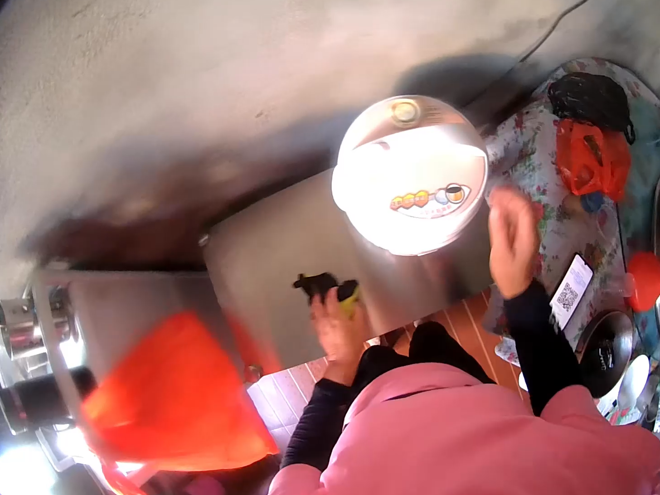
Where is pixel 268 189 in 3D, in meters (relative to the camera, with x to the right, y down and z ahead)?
(-0.122, -0.113, 0.532)

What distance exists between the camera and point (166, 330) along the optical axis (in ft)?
1.412

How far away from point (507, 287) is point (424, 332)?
0.682 m

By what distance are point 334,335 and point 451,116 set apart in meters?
0.362

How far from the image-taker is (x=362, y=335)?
0.429 m

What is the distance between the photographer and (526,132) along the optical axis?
20.06 inches

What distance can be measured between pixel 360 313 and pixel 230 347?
0.270 metres

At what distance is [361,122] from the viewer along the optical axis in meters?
0.319

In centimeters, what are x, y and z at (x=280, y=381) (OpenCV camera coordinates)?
(-26.3, 67.1, 127.8)

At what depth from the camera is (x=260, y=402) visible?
1.240 metres

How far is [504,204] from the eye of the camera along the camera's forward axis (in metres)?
0.237

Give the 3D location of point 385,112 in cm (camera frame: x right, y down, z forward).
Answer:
(6.5, -16.6, 30.8)

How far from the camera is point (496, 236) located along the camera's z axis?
0.248 meters

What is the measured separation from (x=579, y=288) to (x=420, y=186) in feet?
1.508

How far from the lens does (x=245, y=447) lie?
0.388 meters

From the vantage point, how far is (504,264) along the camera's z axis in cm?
25.4
